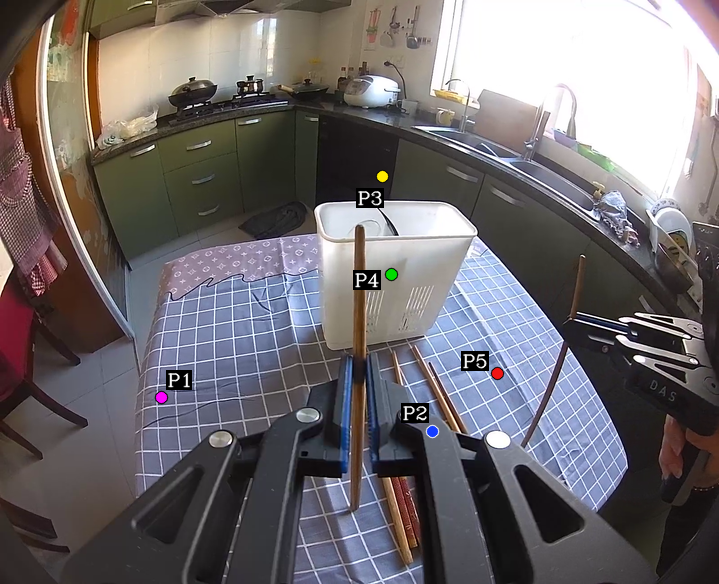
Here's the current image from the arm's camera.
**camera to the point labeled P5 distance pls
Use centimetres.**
31.0 cm

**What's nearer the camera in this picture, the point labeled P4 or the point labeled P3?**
the point labeled P4

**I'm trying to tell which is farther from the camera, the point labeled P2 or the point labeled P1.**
the point labeled P1

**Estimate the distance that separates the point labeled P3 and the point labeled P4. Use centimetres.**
105.1 cm

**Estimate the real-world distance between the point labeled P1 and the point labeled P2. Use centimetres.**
30.9 cm

